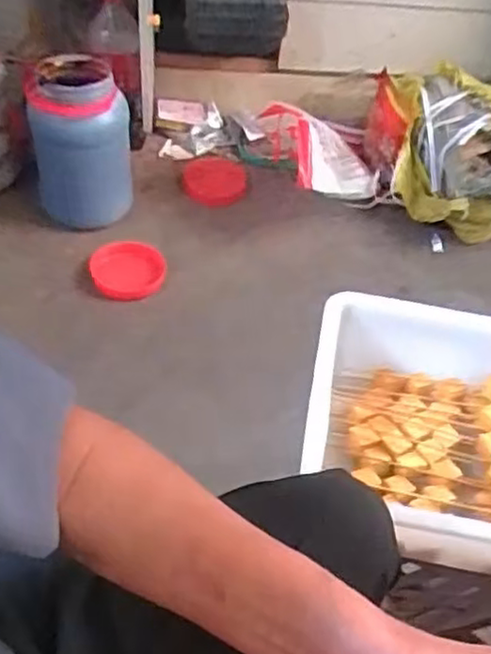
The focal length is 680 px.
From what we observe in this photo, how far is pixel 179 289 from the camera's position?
1.235 metres

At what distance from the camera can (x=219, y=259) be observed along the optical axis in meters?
1.301

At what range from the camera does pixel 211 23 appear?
1.369 meters

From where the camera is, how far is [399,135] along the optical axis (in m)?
1.461

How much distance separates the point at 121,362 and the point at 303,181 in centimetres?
44.5

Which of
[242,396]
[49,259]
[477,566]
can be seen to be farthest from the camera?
[49,259]

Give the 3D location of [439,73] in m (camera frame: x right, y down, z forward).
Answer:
(0.392, -0.504, 1.465)

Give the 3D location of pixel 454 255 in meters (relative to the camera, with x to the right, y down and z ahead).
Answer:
(0.411, -0.136, 1.378)

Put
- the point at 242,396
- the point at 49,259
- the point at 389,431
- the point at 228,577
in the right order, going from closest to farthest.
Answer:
the point at 228,577 → the point at 389,431 → the point at 242,396 → the point at 49,259

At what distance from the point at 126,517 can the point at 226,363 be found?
2.473 ft

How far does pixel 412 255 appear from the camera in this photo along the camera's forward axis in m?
1.370

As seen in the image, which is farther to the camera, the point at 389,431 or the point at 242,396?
the point at 242,396

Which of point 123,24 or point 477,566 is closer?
point 477,566

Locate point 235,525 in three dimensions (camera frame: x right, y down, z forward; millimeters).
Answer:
(-5, 106, 355)

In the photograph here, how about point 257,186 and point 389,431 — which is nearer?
point 389,431

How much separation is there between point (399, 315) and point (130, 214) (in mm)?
697

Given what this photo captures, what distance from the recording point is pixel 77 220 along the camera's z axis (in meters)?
1.313

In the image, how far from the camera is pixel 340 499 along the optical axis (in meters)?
0.479

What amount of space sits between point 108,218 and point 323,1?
57.9 centimetres

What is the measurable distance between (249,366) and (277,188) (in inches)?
18.68

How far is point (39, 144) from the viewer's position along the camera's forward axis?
4.038 ft

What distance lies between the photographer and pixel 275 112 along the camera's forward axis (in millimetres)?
1278

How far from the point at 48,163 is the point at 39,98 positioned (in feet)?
0.374
